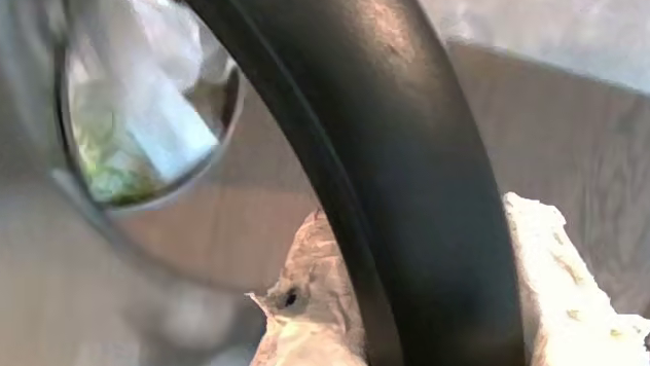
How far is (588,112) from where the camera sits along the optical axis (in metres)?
0.947

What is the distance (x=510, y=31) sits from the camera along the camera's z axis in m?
0.915

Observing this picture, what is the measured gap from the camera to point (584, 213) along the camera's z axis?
0.948 meters

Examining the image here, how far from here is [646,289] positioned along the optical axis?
98.1cm

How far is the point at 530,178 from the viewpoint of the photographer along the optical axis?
92.3 centimetres

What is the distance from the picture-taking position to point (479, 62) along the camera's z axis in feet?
2.967

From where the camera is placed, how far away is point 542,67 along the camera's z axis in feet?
3.040

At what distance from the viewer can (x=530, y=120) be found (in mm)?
924
